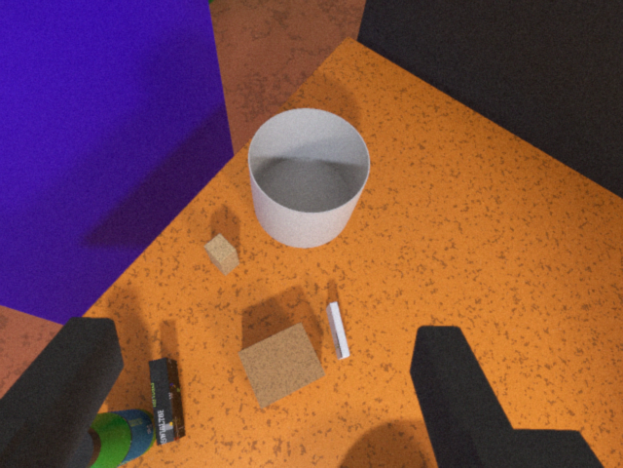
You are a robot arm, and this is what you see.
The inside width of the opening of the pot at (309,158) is 12 centimeters.
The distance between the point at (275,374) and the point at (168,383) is 10 centimeters.
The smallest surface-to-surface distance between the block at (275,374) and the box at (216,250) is 9 centimeters.
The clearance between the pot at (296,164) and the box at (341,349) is 7 centimeters.
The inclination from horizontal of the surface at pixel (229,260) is 89 deg.
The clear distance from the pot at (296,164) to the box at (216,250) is 5 centimeters.
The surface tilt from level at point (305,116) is 90 deg.
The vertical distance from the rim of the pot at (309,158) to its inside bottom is 10 centimeters.
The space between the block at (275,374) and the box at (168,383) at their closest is 7 centimeters.
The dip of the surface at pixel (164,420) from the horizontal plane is 0 deg.
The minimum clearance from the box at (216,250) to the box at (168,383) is 10 centimeters.
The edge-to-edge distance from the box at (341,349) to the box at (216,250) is 11 centimeters.
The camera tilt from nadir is 22 deg.
